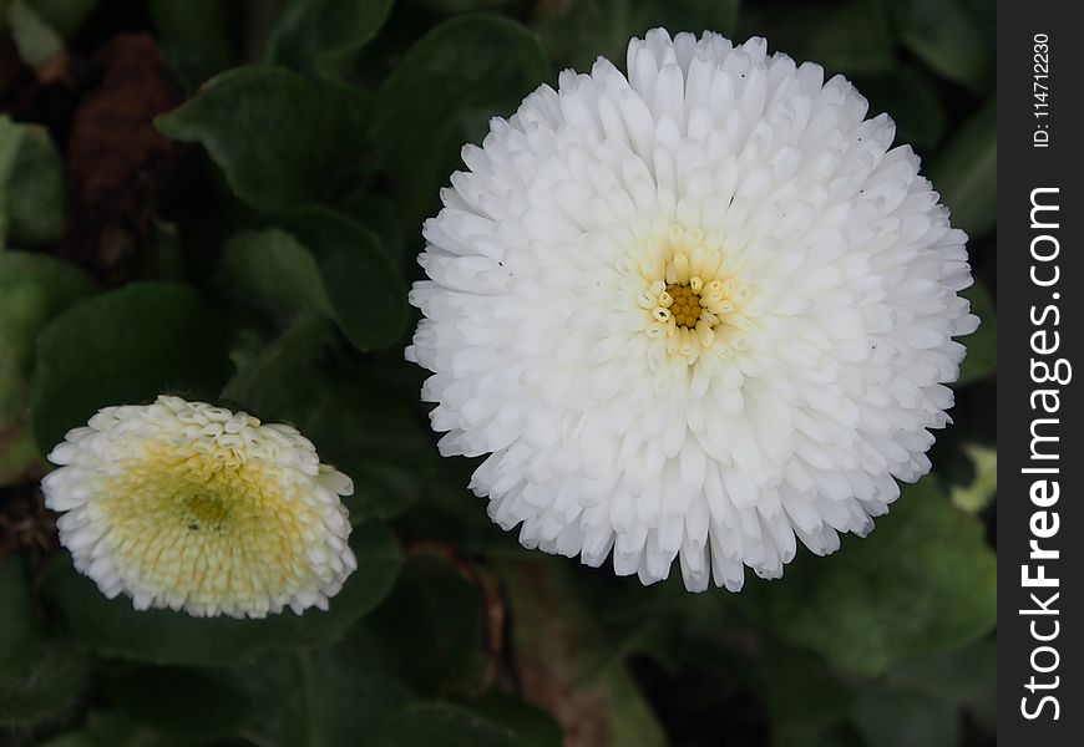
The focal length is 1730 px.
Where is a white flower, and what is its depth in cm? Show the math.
Pixel: (690, 313)
Endpoints: (431, 417), (945, 218)
Size in pixels = sqrt((945 - 431)^2 + (417 - 218)^2) = 551 px
Real size ≈ 4.2 cm
Distance = focal length * real size / size in pixels = 1730 * 4.2 / 551 = 13.2 cm
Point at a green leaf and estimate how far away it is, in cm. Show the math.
Pixel: (219, 631)
Endpoints: (70, 629), (389, 589)
Size in pixels = sqrt((389 - 70)^2 + (629 - 589)^2) = 321 px
Real size ≈ 2.9 cm
Distance = focal length * real size / size in pixels = 1730 * 2.9 / 321 = 15.6 cm
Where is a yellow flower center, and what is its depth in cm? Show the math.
Pixel: (208, 524)
Endpoints: (104, 499), (303, 549)
Size in pixels = sqrt((303 - 104)^2 + (549 - 499)^2) = 205 px
Real size ≈ 1.7 cm
Distance = focal length * real size / size in pixels = 1730 * 1.7 / 205 = 14.3 cm
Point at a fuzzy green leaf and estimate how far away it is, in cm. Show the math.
Pixel: (889, 589)
Endpoints: (769, 626), (991, 554)
Size in pixels = sqrt((991 - 769)^2 + (626 - 554)^2) = 233 px
Real size ≈ 2.3 cm
Distance = focal length * real size / size in pixels = 1730 * 2.3 / 233 = 17.1 cm
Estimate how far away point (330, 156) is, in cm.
16.6
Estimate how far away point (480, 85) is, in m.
0.162
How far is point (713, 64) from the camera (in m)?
0.134
